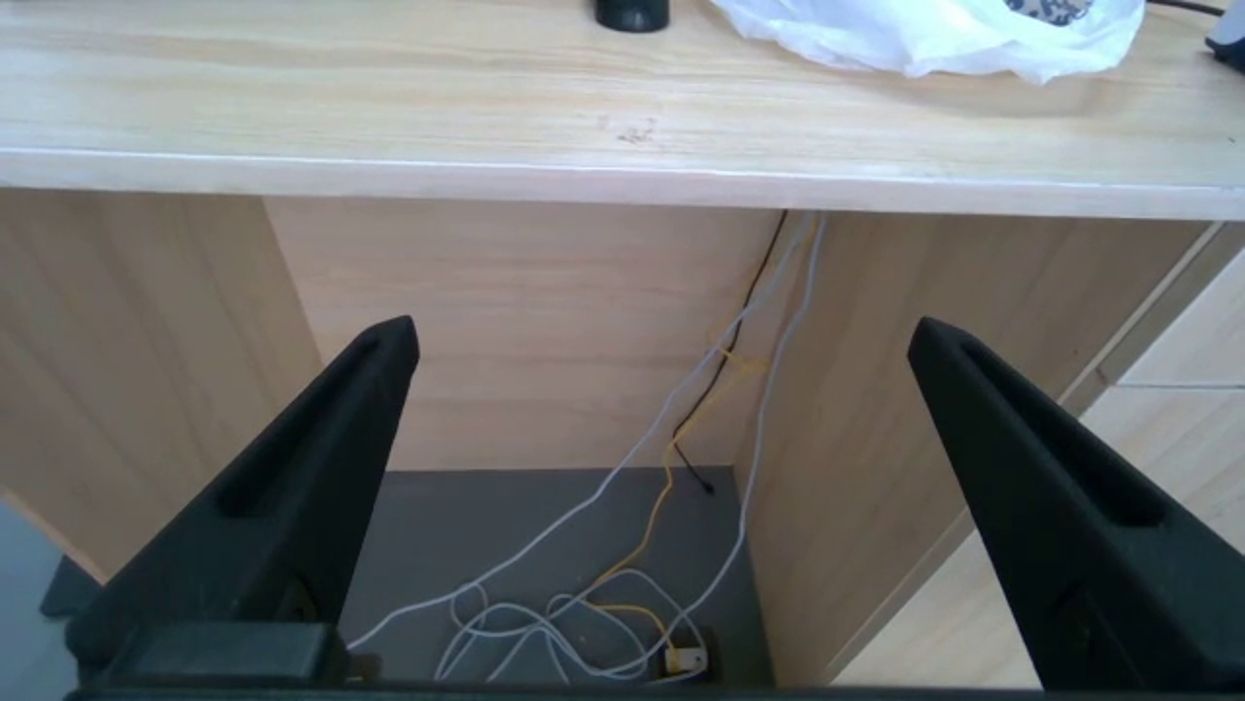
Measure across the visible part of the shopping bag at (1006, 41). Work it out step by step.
Actual size: about 20.9 cm
Endpoints: (773, 41), (1133, 41)
Size in the image = 1133 - 773 = 360 px
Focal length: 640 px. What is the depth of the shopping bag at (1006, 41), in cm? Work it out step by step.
Distance = focal length * actual size / size in the image = 640 * 20.9 / 360 = 37.2 cm
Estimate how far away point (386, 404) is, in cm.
11.5
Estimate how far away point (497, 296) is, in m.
0.932
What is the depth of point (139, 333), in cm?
57.4
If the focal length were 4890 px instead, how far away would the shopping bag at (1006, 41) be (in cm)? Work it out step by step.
Distance = focal length * actual size / size in the image = 4890 * 20.9 / 360 = 283.9 cm
